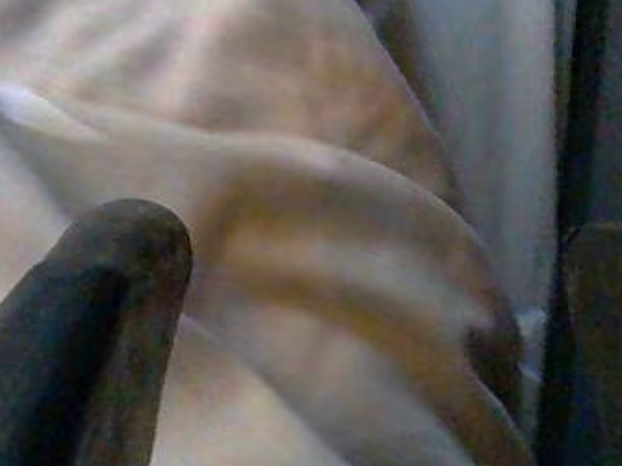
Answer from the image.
- Tell me how far into the scene pixel (390, 312) sits, measured from the camera. Tell me briefly.
- Maybe 6.2 inches.
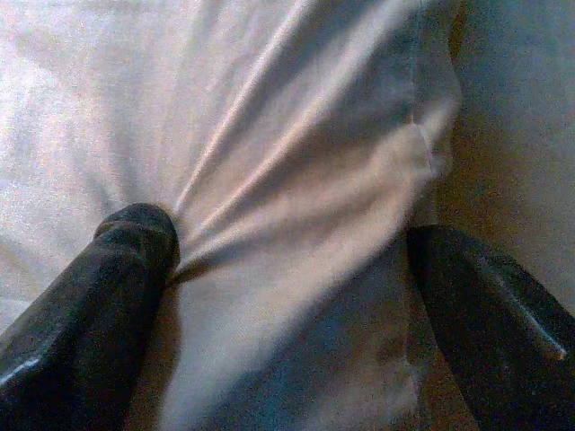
- Tell me how far into the scene pixel (384, 216) sits, measured from the camera. Tell me briefly.
- Maybe 3.6 inches.
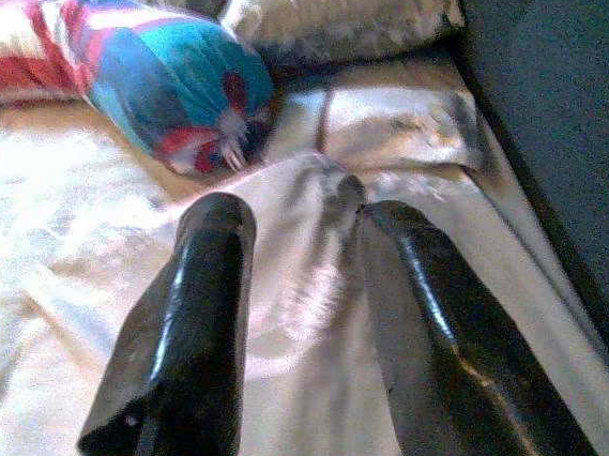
- Tell me how far into the scene pixel (123, 290) sits, measured from the camera. Tell me briefly.
- Maybe 15.1 inches.
